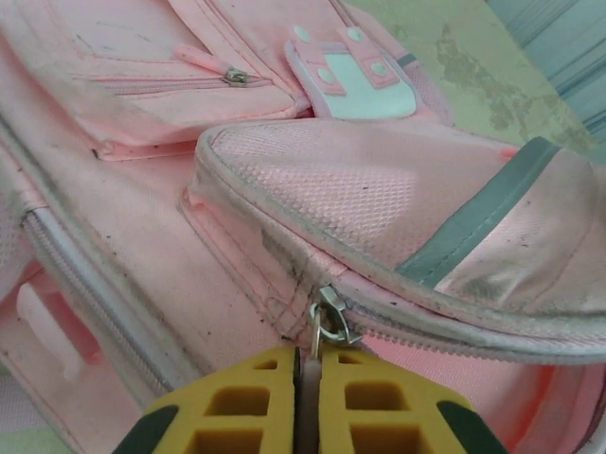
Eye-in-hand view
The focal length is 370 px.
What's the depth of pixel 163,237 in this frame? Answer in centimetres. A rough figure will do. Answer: 12
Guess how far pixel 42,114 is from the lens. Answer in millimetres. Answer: 135
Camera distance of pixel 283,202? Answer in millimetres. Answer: 99
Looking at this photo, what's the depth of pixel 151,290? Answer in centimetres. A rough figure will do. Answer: 11
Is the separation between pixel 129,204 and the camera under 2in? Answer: No
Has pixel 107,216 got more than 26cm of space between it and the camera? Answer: No
